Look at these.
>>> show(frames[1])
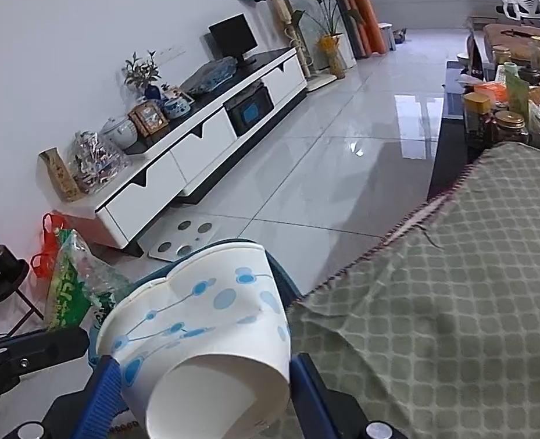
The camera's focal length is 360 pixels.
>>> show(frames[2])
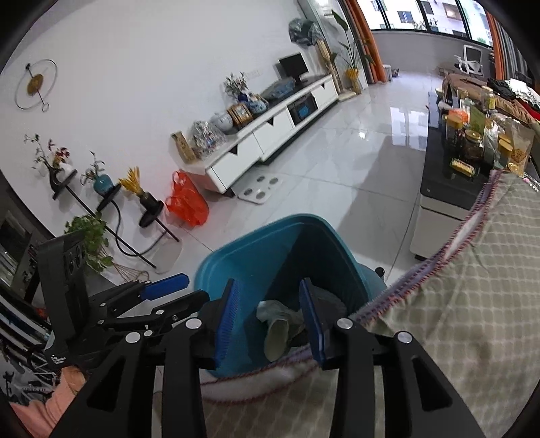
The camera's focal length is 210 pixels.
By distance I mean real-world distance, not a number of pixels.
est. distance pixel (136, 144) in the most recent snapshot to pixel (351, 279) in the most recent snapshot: 1.55 m
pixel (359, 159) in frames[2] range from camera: 1.31 m
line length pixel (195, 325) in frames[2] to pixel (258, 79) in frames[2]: 2.23 m
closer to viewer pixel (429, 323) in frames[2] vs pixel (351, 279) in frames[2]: Pixel (429, 323) in frames[2]
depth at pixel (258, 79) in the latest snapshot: 1.66 m
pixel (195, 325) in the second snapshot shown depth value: 0.07 m
